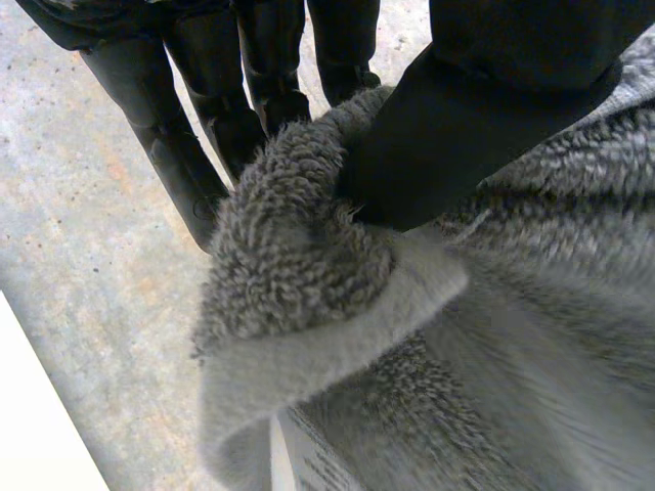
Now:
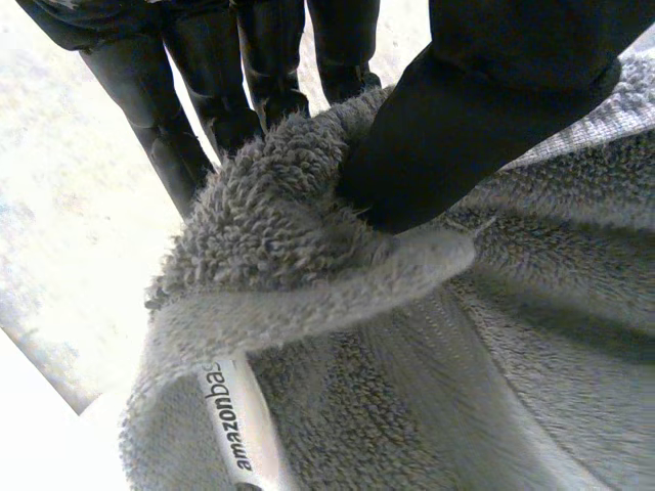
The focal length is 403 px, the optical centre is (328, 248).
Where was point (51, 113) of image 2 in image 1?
[184, 290]
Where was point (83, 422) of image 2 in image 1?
out of view
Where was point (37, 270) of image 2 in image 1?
[156, 440]
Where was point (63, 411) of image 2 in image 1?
out of view
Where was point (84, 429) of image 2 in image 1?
out of view
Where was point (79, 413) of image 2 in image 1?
out of view
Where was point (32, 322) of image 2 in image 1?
out of view
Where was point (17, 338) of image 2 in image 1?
out of view
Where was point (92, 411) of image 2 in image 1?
out of view
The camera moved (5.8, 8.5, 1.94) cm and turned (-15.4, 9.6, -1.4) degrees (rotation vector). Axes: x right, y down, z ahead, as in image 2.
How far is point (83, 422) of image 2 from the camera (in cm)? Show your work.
In image 1: out of view, so can't triangulate
Depth by eye ≈ 55.6 cm
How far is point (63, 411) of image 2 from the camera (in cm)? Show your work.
In image 1: out of view, so can't triangulate
Depth by eye ≈ 56.8 cm
